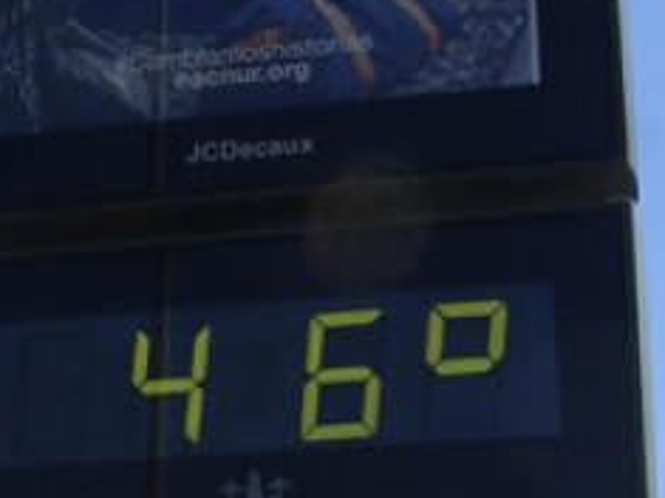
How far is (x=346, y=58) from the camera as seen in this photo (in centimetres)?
577

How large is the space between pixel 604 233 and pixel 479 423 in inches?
21.6

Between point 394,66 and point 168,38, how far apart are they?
1.88ft

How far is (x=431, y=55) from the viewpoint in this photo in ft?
18.9

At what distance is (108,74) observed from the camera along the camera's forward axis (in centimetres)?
590

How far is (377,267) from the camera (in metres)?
5.57

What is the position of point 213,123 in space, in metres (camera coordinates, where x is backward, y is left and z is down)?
(-5.75, 0.29, -0.31)

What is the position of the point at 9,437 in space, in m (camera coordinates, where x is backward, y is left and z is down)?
(-5.59, 0.76, 0.45)

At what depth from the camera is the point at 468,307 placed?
17.9ft

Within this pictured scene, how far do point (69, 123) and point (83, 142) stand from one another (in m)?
0.08

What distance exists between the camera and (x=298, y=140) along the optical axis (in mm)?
5676

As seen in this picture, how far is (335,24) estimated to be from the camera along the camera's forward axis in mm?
5828

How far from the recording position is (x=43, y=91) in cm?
593

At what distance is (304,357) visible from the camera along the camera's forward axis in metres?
5.49

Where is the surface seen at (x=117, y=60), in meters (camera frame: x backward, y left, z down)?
(-5.90, 0.54, -0.47)

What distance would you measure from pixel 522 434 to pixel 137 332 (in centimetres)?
94

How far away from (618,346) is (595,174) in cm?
49

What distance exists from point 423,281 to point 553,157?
433mm
